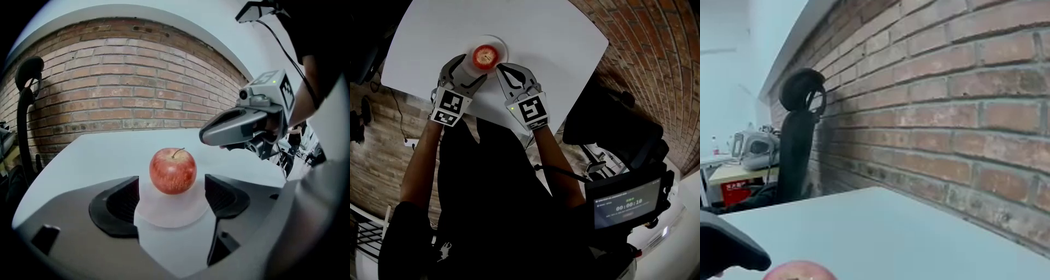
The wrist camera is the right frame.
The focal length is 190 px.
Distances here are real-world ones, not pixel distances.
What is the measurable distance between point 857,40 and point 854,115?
27.2 centimetres

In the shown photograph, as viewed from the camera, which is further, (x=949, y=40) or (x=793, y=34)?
(x=793, y=34)

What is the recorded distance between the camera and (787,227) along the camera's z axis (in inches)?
13.39

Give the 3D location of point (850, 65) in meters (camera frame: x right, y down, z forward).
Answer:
(-0.084, -0.285, 0.751)

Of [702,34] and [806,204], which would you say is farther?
[702,34]

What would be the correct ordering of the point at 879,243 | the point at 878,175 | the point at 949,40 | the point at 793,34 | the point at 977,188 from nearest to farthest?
the point at 879,243
the point at 977,188
the point at 949,40
the point at 878,175
the point at 793,34

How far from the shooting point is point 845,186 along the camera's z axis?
83.8 cm

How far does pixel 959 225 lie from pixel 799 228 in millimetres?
340

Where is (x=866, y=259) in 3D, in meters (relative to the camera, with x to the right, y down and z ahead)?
(-0.003, 0.184, 0.271)

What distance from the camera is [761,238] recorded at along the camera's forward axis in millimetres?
286

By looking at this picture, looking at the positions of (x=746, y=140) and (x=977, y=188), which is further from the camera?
(x=746, y=140)

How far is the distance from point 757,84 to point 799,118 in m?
1.695

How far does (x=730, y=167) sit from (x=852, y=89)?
1.090 metres

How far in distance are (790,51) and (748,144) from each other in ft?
2.017

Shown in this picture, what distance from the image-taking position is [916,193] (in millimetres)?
529

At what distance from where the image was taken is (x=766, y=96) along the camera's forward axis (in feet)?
6.967

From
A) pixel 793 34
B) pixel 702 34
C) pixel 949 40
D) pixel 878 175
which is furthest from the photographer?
pixel 702 34

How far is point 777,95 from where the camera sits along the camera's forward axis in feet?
5.793

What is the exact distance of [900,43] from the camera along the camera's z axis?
1.795 feet

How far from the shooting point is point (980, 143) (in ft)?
1.314

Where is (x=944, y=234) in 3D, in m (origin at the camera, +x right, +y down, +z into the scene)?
(0.145, 0.173, 0.358)

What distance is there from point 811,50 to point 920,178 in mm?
890

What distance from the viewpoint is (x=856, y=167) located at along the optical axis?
75.9 centimetres
